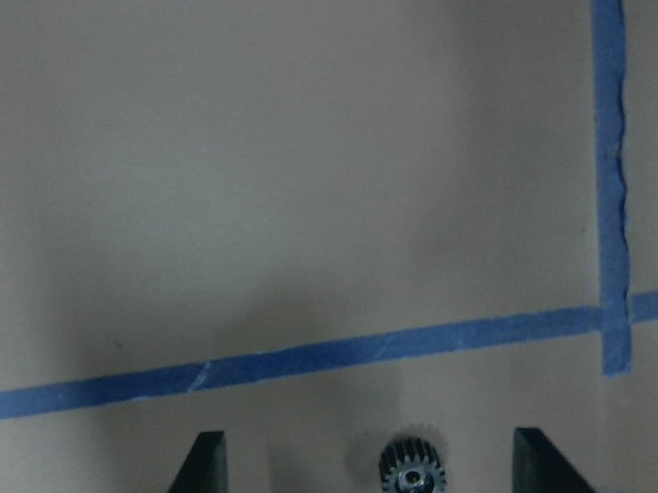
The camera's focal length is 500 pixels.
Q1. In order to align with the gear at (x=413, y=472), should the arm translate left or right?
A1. Right

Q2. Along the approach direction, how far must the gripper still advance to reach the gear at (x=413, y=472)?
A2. About 11 millimeters

